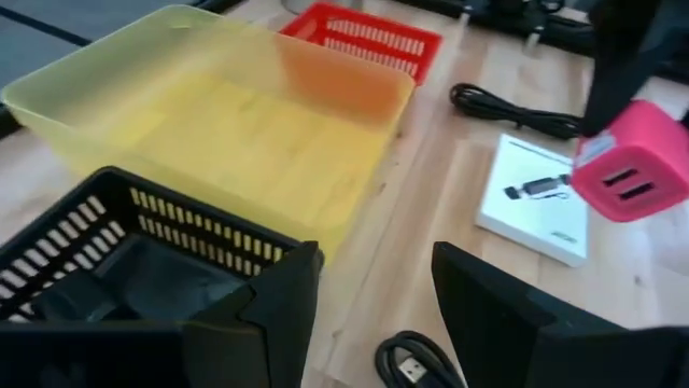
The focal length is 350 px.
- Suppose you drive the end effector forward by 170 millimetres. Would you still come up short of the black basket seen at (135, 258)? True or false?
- False.
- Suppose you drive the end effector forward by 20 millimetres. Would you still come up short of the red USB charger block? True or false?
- True.
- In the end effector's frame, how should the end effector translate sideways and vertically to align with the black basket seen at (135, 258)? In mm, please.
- The gripper should go 155 millimetres to the left and 64 millimetres down.
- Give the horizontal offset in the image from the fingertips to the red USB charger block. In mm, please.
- Best guess: 102 millimetres to the right.
